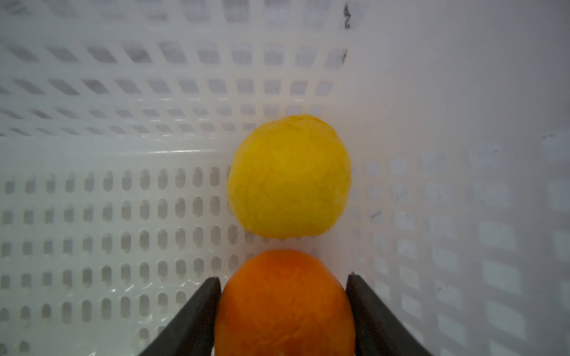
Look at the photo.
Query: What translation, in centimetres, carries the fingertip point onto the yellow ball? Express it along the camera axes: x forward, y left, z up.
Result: (-2.0, -0.4, 5.0)
